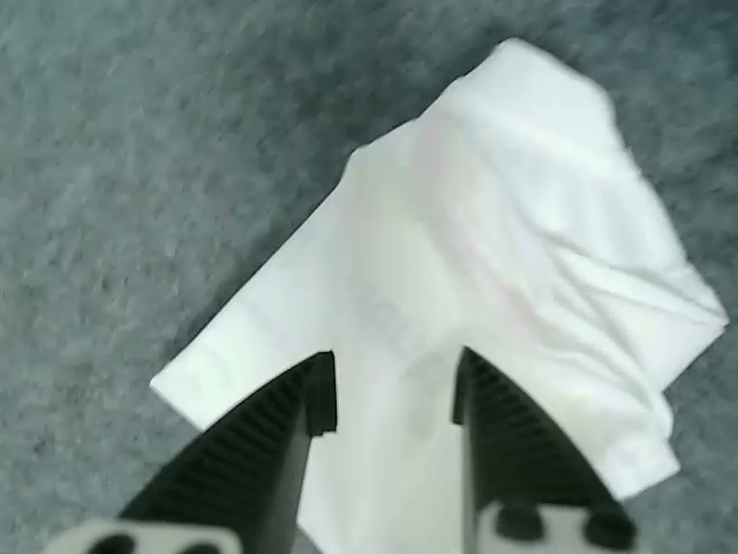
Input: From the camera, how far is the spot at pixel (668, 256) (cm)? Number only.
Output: 18.7
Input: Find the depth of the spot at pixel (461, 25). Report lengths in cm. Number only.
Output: 19.7
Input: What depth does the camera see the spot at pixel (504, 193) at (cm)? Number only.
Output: 18.7
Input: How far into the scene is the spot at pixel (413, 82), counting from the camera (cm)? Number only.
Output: 20.0
